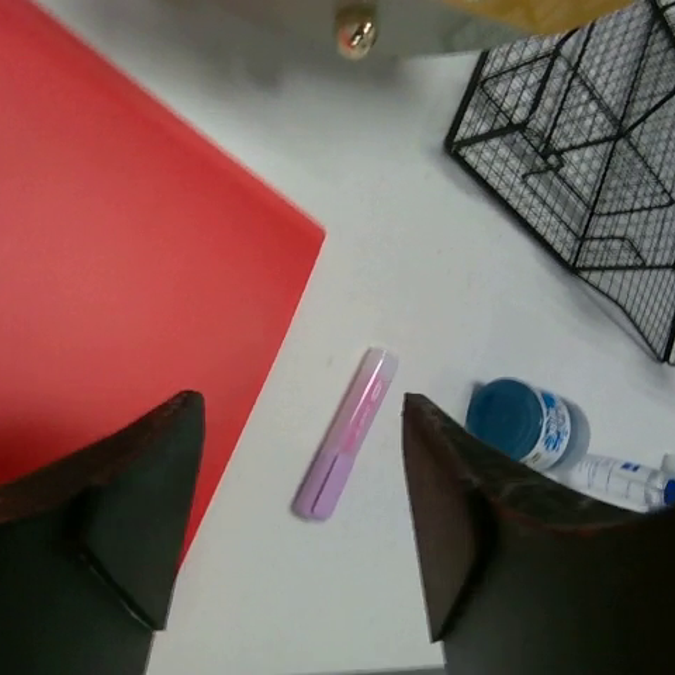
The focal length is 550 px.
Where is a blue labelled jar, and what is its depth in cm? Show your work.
Pixel: (529, 422)
Opposite edges: (471, 397), (586, 450)
Size in the image = √((586 - 471)² + (450 - 397)²) = 127 px
Actual size ≈ 9.3 cm
Depth = focal length · actual size / size in the image = 550 · 9.3 / 127 = 40.3 cm
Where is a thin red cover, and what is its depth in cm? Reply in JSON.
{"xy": [85, 266], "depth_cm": 26.7}
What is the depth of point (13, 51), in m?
0.243
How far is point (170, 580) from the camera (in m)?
0.119
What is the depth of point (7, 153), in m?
0.245
